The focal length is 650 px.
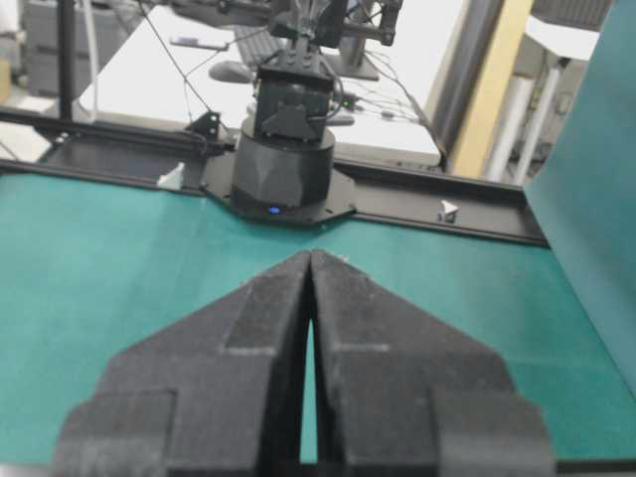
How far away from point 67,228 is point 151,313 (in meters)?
0.164

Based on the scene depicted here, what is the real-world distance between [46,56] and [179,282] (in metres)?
2.016

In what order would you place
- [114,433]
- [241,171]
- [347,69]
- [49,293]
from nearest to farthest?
1. [114,433]
2. [49,293]
3. [241,171]
4. [347,69]

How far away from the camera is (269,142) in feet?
2.428

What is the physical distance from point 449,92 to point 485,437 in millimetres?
1760

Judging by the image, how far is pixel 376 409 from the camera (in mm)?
79

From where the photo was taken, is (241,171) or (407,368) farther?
(241,171)

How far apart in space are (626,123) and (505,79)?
43.01 inches

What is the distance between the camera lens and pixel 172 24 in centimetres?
146.2

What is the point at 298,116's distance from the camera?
2.419 ft

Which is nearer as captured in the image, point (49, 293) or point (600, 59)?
point (49, 293)

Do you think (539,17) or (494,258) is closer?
(494,258)

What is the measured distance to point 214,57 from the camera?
1.271m

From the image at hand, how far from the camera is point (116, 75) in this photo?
3.698 ft

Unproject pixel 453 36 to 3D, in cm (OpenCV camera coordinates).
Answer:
(37.1, -55.8, 170.2)

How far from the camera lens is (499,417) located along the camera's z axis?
0.258 feet

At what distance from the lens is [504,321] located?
0.682 meters

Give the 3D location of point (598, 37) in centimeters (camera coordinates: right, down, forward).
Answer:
(35.1, -25.9, 79.2)

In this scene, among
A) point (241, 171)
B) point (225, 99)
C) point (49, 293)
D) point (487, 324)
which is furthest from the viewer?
point (225, 99)

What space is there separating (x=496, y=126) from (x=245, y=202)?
127.4 centimetres

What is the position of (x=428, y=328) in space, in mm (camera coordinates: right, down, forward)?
(18, 12, 99)

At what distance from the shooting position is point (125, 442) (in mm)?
79

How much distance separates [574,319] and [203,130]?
0.529 meters
